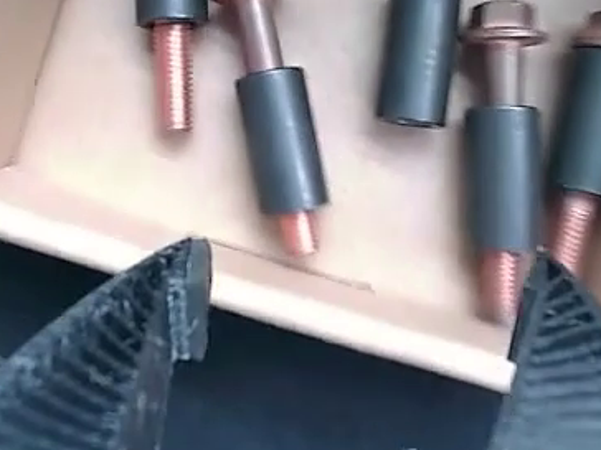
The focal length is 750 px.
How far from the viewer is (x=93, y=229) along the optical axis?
18.2 cm

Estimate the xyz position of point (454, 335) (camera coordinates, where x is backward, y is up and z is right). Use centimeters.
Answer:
(-19.2, -2.7, 3.7)

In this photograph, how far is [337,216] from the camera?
0.682 ft

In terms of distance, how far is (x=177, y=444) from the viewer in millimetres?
217

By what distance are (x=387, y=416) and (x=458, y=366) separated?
0.041 metres

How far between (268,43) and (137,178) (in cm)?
5.2

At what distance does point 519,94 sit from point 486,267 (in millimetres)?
46

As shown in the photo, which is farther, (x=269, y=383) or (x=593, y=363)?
(x=269, y=383)

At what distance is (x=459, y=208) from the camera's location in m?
0.208

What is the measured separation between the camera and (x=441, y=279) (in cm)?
20.9

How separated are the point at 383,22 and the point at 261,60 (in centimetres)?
3.6

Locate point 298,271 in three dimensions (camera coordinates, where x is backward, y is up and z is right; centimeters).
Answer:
(-20.7, -1.2, -0.1)

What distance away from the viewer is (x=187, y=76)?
199mm

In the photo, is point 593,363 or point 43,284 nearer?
point 593,363

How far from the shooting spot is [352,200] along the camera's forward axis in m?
0.208

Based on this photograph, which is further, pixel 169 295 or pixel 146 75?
pixel 146 75

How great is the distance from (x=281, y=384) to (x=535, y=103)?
0.104 meters

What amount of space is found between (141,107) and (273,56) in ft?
0.130

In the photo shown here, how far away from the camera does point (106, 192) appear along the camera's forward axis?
205mm

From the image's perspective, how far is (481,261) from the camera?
20.7 centimetres

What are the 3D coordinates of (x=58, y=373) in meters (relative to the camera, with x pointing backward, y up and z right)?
(-0.098, -0.019, -0.031)
